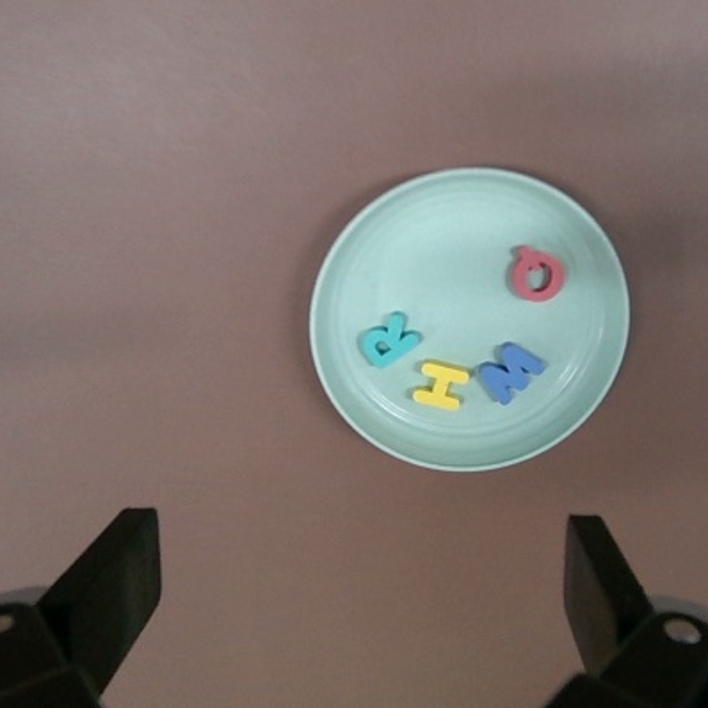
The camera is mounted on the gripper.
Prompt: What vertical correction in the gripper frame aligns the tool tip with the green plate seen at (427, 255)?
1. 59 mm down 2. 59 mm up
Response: 2. 59 mm up

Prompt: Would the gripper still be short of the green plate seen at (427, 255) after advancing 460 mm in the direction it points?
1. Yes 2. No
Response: 2. No

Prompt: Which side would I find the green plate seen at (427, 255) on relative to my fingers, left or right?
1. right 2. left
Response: 1. right

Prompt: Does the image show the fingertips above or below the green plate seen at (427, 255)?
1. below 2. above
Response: 1. below

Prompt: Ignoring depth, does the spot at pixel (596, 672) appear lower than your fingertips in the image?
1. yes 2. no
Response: 1. yes

